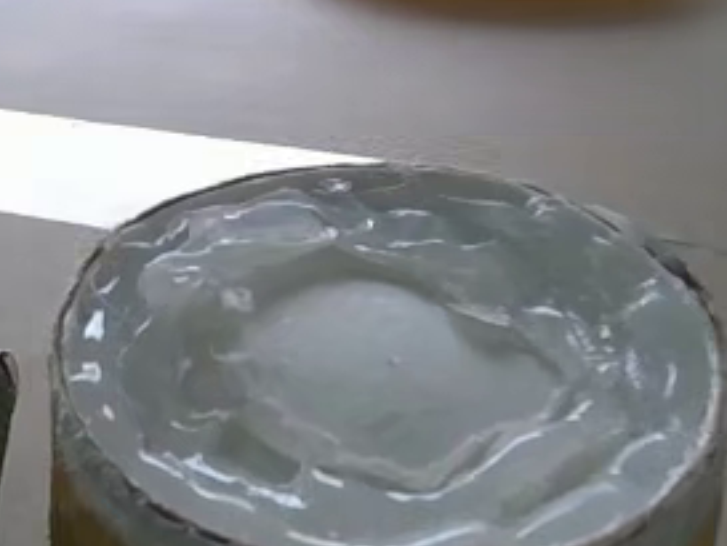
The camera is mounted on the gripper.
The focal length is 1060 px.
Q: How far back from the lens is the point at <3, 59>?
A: approx. 36.5 centimetres
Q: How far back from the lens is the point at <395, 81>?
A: approx. 34.6 centimetres
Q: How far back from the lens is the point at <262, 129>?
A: approx. 31.4 centimetres
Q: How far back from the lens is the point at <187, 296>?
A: approx. 8.7 centimetres
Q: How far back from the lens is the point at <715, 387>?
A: approx. 8.3 centimetres
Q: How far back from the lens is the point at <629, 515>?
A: approx. 7.2 centimetres
